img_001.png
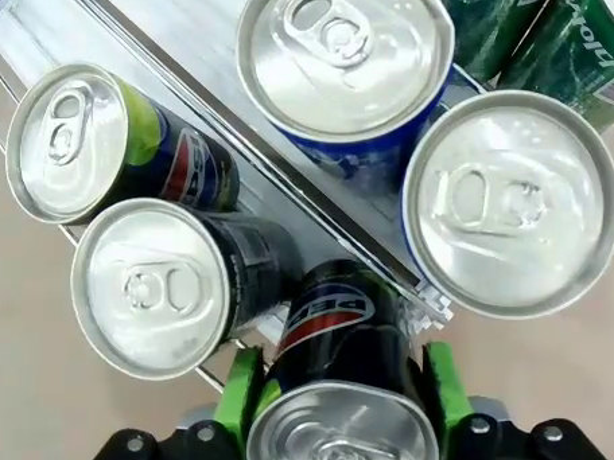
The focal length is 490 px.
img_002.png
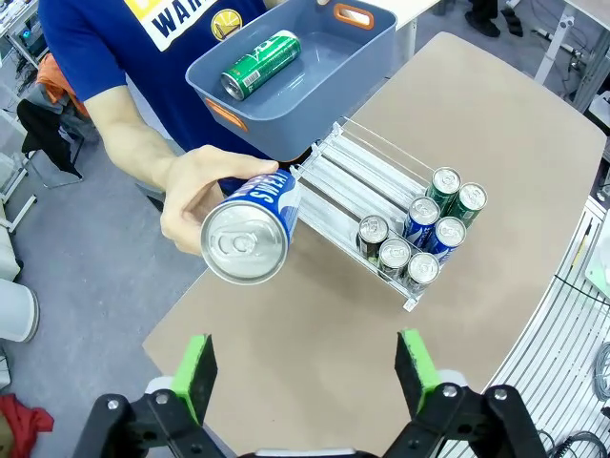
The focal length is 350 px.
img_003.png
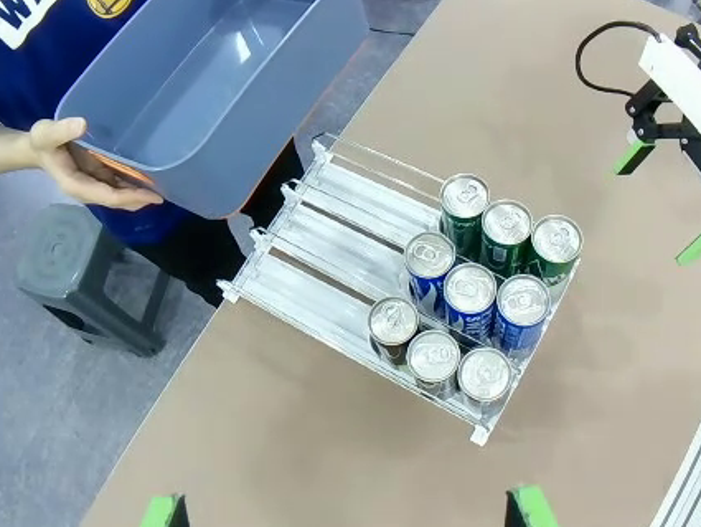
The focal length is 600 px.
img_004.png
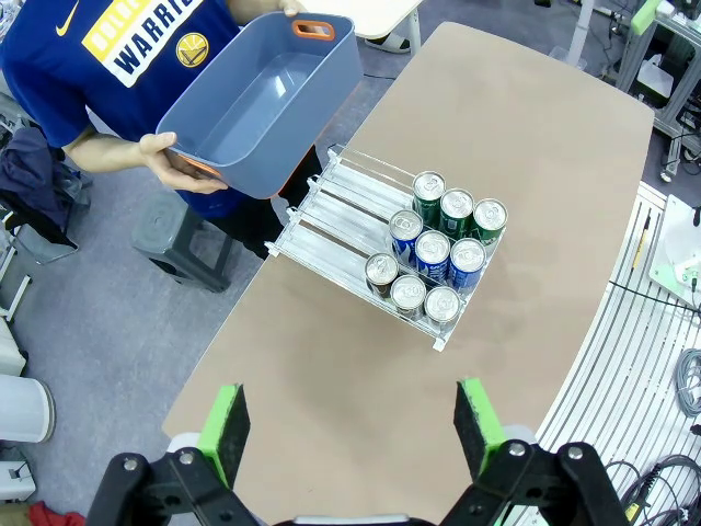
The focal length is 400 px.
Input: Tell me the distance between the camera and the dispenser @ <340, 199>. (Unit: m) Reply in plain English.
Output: It's about 0.771m away.
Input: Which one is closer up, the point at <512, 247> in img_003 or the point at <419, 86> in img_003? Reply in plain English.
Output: Looks like the point at <512, 247> in img_003.
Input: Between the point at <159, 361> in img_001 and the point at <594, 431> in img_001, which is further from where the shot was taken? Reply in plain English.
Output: I think the point at <594, 431> in img_001.
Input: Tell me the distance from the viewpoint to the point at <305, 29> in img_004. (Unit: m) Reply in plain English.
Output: 0.536m or so.
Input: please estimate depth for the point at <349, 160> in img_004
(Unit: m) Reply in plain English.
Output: Maybe 0.799m.
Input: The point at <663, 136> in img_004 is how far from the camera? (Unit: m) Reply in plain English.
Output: It's 1.506m away.
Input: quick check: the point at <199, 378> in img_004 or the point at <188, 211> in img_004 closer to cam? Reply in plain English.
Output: The nearer one is the point at <199, 378> in img_004.
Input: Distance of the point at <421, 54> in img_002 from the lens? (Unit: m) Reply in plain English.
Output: I'd estimate 0.840m.
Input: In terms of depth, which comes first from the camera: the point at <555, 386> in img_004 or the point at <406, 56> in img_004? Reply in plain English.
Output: I'd say the point at <555, 386> in img_004.
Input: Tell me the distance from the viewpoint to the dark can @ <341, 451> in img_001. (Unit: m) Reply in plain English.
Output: Roughly 0.117m.
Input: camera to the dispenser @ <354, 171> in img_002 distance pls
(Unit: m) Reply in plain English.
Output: Approximately 0.741m.
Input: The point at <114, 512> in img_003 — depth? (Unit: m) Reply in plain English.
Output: Around 0.686m.
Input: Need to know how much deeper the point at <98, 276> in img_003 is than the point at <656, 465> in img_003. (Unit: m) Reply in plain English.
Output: It's 0.876m farther away.
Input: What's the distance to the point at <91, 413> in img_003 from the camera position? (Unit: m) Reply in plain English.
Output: Around 1.701m.
